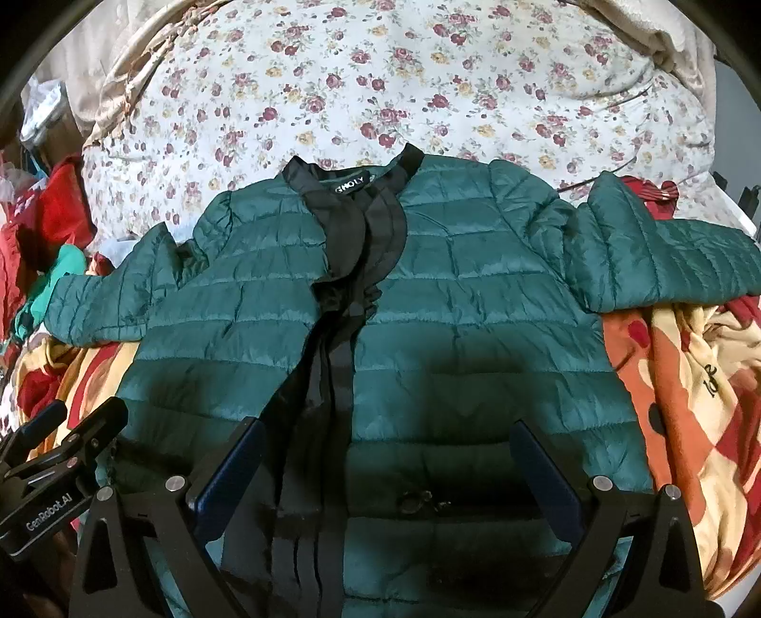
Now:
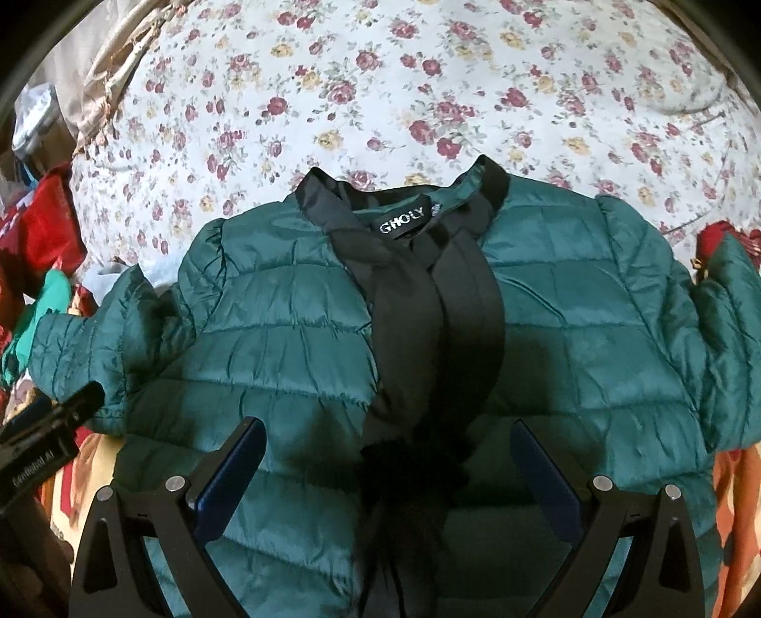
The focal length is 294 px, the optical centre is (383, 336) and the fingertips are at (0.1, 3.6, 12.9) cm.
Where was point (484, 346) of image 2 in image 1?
[394, 246]
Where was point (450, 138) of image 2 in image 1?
[388, 134]
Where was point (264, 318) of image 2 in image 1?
[259, 246]
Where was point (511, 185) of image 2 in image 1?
[423, 160]
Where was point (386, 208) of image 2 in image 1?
[341, 179]
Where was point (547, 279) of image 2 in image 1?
[440, 210]
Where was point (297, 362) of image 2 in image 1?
[280, 264]
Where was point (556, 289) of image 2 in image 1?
[445, 215]
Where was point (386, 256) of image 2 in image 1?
[338, 204]
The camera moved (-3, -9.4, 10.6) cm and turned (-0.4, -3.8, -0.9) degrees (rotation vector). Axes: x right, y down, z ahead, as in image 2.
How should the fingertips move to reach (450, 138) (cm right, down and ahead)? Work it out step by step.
Match in image 1: (388, 134)
Lens distortion: too large to triangulate
Depth by eye ~ 22.9 cm
Right of the camera ~ 6.4 cm
Down from the camera ~ -19.0 cm
Offset = (right, down, depth) - fingertips = (6.4, -19.0, 22.9) - (0.1, 3.6, 12.9) = (6.3, -22.6, 10.0) cm
Between the fingers? no
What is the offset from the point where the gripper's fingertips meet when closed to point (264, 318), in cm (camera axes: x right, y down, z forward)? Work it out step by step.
Match in image 1: (259, 246)
Lens distortion: too large to triangulate
Depth by eye ~ 20.6 cm
Right of the camera ~ -8.9 cm
Down from the camera ~ -1.3 cm
Offset = (right, down, depth) - fingertips = (-8.9, -1.3, 20.6) - (0.1, 3.6, 12.9) = (-9.0, -4.9, 7.7) cm
Between the fingers? no
